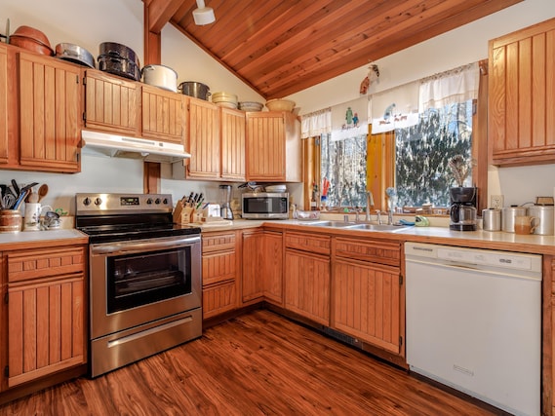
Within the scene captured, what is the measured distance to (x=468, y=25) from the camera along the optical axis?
218 centimetres

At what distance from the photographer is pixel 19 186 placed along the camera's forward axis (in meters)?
2.16

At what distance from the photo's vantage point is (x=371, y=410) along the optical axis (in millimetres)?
1553

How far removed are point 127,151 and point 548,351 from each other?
305 cm

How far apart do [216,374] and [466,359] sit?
5.13 feet

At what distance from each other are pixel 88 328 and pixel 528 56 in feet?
11.0

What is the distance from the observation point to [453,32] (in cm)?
227

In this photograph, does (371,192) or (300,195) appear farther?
(300,195)

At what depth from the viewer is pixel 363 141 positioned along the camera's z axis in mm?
2998

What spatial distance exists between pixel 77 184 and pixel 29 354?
4.44 ft

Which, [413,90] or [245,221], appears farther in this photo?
[245,221]

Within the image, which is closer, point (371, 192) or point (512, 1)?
point (512, 1)

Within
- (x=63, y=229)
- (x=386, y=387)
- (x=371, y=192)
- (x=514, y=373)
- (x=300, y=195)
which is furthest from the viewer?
(x=300, y=195)

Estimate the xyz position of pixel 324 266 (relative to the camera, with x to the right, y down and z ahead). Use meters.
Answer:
(0.40, 0.51, 2.38)

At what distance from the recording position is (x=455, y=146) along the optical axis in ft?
7.65

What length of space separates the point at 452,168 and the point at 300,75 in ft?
6.64

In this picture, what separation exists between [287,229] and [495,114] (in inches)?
71.3

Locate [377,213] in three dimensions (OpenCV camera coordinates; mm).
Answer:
(984, 57, 2712)

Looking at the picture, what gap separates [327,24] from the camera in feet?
8.43

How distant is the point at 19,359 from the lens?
63.8 inches

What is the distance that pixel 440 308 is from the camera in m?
1.73

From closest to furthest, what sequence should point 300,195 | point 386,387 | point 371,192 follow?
point 386,387, point 371,192, point 300,195

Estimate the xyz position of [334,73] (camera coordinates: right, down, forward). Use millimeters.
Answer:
(642, -1529, 3135)
